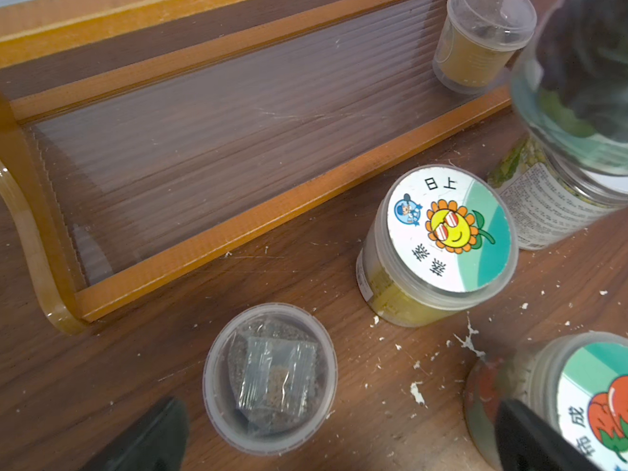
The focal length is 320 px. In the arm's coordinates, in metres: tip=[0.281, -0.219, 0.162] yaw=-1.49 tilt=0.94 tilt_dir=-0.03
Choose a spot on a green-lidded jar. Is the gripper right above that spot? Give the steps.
Green-lidded jar: at (438, 252)
Going straight down, the gripper lands at: (313, 399)
Gap right in the picture ~ 0.068 m
Gap up in the picture ~ 0.069 m
Picture right, in the arm's axes = (cos(yaw), sin(yaw)) = (cos(-1.49), sin(-1.49)) = (0.081, -0.997)
Picture up, in the arm's axes = (-sin(yaw), cos(yaw)) = (0.997, 0.081)
Move = gap right * picture right + gap up * picture up = 0.068 * (0.081, -0.997) + 0.069 * (0.997, 0.081) = (0.074, -0.062) m
Target = tip + move = (0.281, -0.219) + (0.074, -0.062) = (0.355, -0.281) m
Distance to move = sqrt(0.074**2 + (-0.062)**2) = 0.097 m
Lined up (within 0.02 m)? 0.097 >= 0.02, so no
